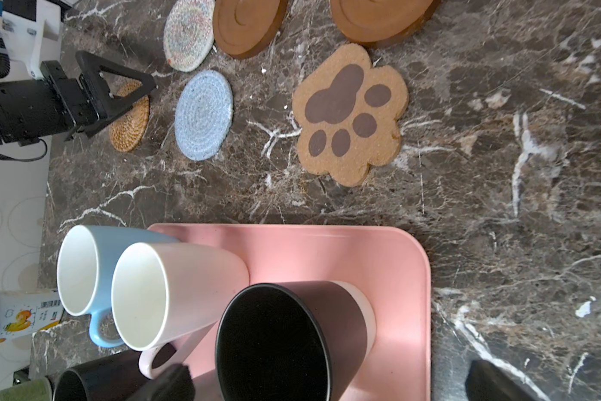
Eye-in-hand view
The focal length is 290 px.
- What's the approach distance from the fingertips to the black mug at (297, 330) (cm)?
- Something like 12.2 centimetres.
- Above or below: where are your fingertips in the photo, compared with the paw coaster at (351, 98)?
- The fingertips appear below the paw coaster at (351, 98) in the photo.
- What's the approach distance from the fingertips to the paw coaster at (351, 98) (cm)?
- Something like 22.4 centimetres.
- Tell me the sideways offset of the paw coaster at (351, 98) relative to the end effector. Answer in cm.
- 2.4 centimetres right, more or less.
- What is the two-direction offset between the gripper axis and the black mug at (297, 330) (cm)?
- Move 2.6 centimetres left and 11.2 centimetres down.
